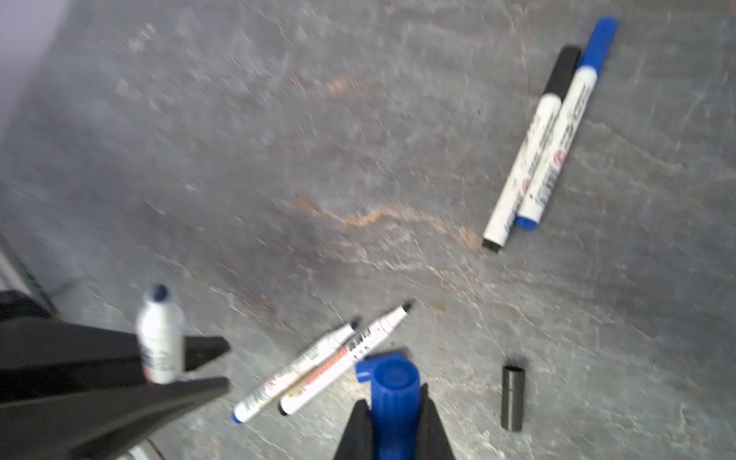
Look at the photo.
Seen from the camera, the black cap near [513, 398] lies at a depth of 188 mm.
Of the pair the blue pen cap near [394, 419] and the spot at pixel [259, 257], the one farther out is the spot at pixel [259, 257].
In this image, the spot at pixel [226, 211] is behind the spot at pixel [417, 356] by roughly 81 mm.
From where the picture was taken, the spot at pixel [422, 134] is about 244 mm away.
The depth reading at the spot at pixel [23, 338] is 136 mm.
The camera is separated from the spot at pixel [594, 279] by 190 mm.
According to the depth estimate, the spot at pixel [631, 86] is 196 mm from the camera.
